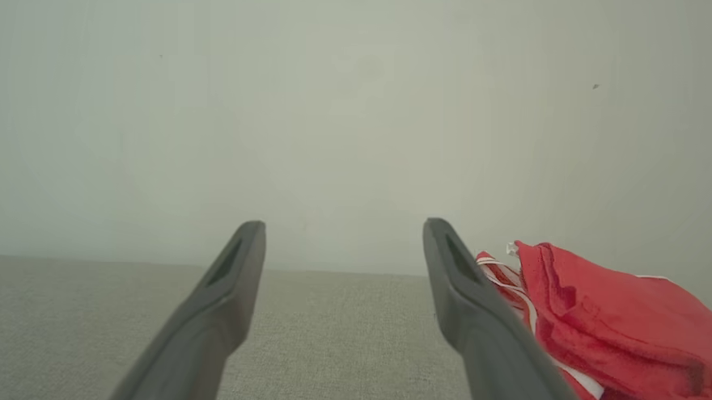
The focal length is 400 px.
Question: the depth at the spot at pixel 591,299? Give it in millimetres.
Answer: 253 millimeters

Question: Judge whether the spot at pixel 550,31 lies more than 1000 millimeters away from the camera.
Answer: No

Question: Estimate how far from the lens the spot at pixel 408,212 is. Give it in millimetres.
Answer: 586 millimeters

